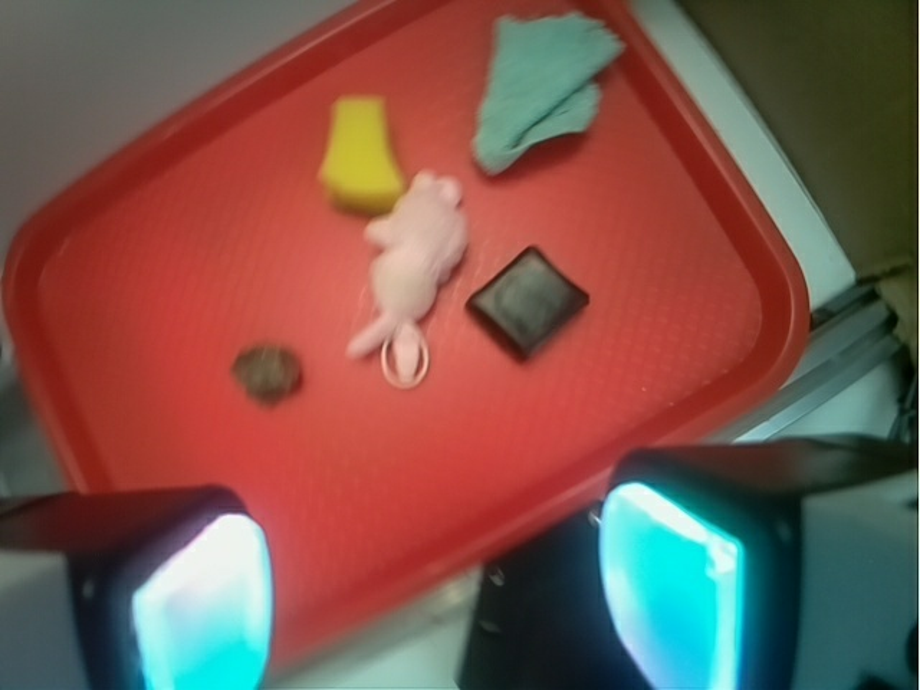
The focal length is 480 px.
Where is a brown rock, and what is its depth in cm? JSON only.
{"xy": [269, 371], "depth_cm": 24.3}
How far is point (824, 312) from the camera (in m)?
0.26
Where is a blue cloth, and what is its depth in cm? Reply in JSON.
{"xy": [542, 86], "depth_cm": 25.0}
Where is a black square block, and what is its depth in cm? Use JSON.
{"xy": [528, 301], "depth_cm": 23.7}
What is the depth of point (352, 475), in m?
0.26
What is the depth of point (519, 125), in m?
0.25
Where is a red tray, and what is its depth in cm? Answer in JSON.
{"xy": [160, 275], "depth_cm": 27.3}
